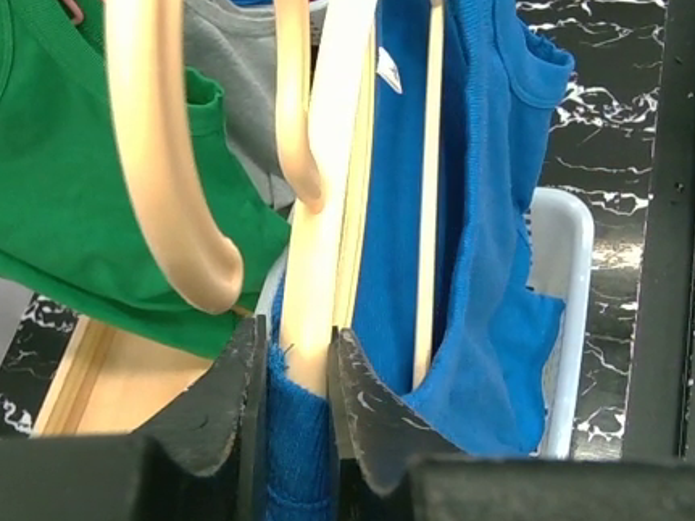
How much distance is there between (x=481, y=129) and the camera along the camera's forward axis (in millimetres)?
257

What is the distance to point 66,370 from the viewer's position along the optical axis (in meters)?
0.671

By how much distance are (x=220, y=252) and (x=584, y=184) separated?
1.941ft

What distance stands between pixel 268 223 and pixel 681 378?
367 mm

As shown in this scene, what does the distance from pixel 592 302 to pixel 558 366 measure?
0.461 ft

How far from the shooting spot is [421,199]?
22.7 centimetres

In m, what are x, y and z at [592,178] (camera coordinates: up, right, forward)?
(0.081, 0.241, 0.632)

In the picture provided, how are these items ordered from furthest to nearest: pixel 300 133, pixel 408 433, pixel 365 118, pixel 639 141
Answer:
pixel 639 141
pixel 365 118
pixel 300 133
pixel 408 433

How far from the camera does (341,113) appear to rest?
149 millimetres

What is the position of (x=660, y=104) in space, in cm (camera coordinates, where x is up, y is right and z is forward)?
(15.8, 31.4, 64.6)

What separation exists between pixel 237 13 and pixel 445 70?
34.7 cm

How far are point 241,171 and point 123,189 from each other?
94mm

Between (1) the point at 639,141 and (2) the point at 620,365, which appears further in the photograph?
(1) the point at 639,141

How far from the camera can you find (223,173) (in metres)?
0.481

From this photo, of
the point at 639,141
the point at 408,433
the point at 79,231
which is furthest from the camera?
the point at 639,141

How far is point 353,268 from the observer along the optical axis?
16.0 centimetres

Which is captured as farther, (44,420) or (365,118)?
(44,420)

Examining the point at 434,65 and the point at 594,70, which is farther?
the point at 594,70

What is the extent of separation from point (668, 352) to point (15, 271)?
551 millimetres

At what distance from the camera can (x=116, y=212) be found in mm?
483

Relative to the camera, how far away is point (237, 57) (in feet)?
1.783

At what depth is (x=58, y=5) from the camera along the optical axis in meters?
0.335

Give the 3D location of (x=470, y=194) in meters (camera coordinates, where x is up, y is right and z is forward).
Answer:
(0.026, 0.048, 0.249)
